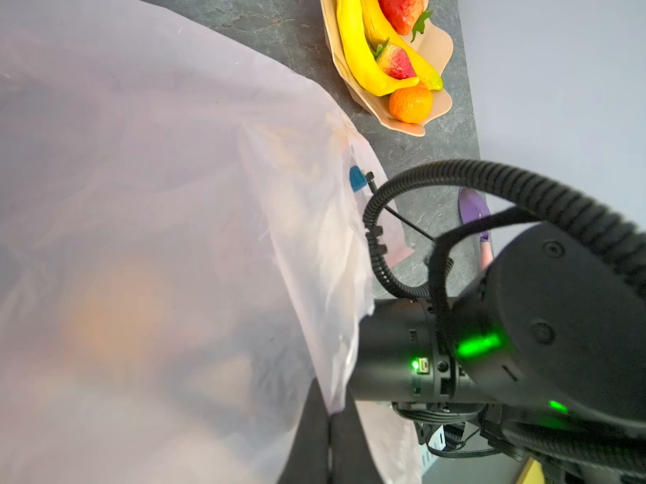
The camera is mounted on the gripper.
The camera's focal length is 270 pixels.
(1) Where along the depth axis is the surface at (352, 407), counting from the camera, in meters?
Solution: Close to 0.078 m.
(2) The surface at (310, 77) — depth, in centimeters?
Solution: Roughly 35.6 cm from the viewpoint.
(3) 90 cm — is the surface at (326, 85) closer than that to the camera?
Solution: Yes.
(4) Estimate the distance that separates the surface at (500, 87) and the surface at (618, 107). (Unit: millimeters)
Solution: Looks like 194 mm.
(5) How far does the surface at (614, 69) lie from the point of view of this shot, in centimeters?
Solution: Roughly 46.3 cm from the viewpoint.
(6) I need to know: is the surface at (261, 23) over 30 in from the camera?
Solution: No.
